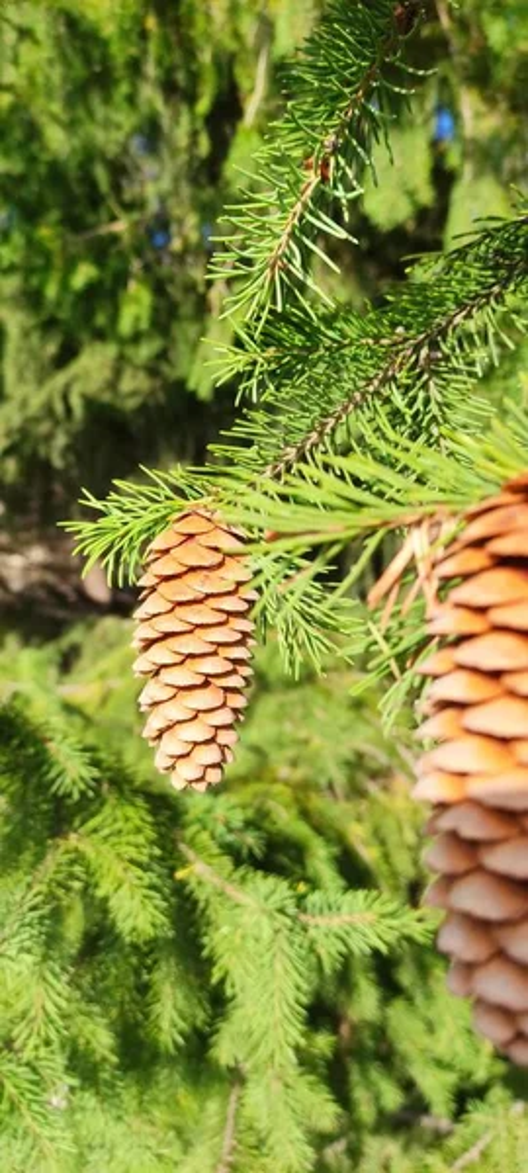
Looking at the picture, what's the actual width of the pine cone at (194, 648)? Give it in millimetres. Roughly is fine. Something like 45 mm.
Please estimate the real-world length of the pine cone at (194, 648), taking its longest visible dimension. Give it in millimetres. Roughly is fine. Roughly 108 mm at its longest.
